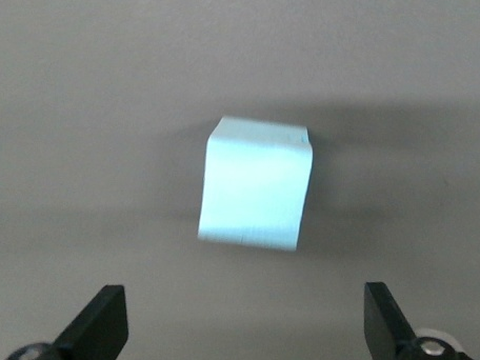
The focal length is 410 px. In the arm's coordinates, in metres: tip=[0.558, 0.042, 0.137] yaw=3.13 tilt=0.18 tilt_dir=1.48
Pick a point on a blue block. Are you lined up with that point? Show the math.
Blue block: pixel (259, 161)
Spot straight below the gripper: (255, 235)
Error right in the image: about 0.004 m
Error up in the image: about 0.043 m
Image right, in the arm's axes = (cos(yaw), sin(yaw)) = (cos(3.13), sin(3.13)) = (-1.000, 0.012)
Image up, in the arm's axes = (-sin(yaw), cos(yaw)) = (-0.012, -1.000)
Move = error right * image right + error up * image up = 0.004 * (-1.000, 0.012) + 0.043 * (-0.012, -1.000) = (-0.005, -0.043) m
Goal = tip + move = (0.558, 0.042) + (-0.005, -0.043) = (0.553, -0.001) m
Distance to move = sqrt((-0.005)^2 + (-0.043)^2) = 0.043 m
Lined up (within 0.02 m)? 0.043 >= 0.02, so no
